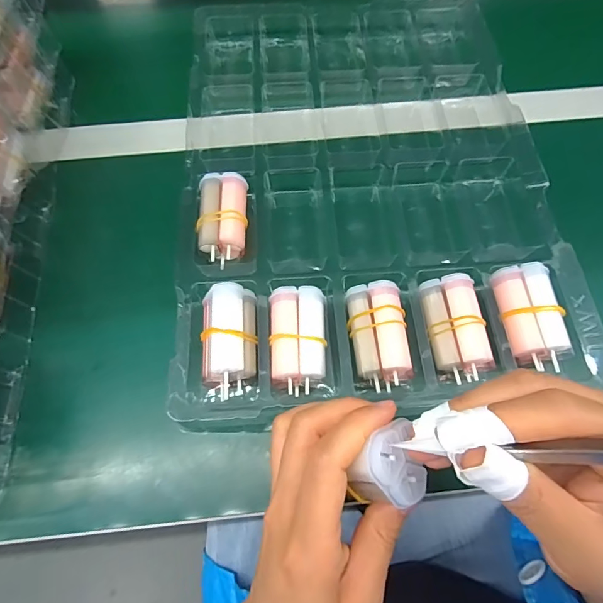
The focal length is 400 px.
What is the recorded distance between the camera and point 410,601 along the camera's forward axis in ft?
0.926

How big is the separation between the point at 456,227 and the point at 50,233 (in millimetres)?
327

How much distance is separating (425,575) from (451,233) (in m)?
0.268

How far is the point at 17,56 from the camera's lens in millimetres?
333

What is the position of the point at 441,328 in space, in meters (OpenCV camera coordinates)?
(0.091, 0.018, 0.262)

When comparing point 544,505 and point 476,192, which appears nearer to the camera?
point 544,505

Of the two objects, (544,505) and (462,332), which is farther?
(462,332)

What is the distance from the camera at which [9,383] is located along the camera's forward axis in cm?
26.5

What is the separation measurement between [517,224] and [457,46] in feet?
0.700

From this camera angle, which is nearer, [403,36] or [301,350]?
[301,350]

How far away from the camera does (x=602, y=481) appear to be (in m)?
0.153

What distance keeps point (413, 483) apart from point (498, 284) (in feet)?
0.522

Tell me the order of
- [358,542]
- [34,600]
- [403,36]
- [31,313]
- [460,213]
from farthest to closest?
[34,600], [403,36], [460,213], [31,313], [358,542]

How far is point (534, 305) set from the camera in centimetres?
26.4

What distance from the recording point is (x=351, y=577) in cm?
18.4

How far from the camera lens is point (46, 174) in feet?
1.103

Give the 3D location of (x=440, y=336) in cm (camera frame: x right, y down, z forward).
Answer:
(9.0, 2.2, 26.1)

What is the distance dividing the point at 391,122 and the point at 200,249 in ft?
0.699

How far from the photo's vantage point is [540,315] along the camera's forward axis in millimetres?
259

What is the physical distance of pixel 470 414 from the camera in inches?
6.13

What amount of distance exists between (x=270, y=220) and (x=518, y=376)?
220 mm

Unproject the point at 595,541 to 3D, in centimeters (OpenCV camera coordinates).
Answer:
(10.5, 8.6, 14.4)

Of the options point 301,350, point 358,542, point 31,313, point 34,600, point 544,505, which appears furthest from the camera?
point 34,600
